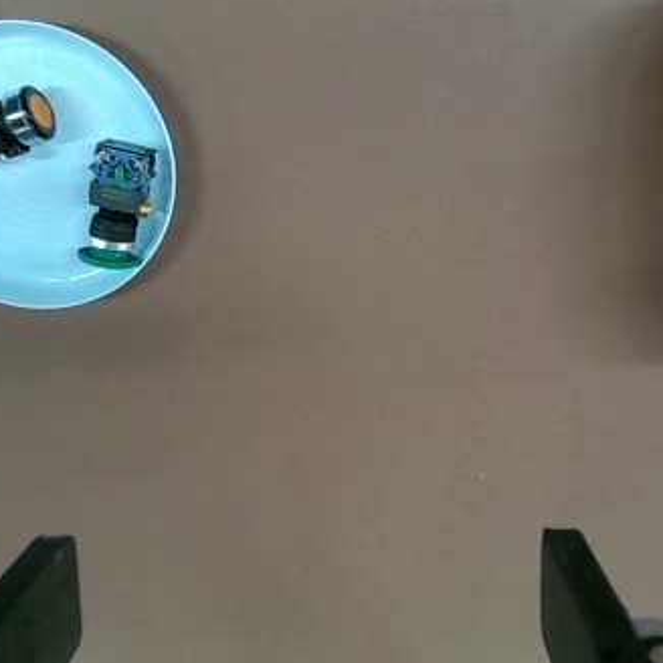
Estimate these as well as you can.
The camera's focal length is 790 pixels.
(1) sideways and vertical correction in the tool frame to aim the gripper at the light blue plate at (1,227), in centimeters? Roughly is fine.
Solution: 23 left, 5 up
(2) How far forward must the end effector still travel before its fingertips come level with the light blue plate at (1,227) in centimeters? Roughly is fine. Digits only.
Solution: 36
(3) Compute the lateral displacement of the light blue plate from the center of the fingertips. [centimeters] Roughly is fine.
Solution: 23 left
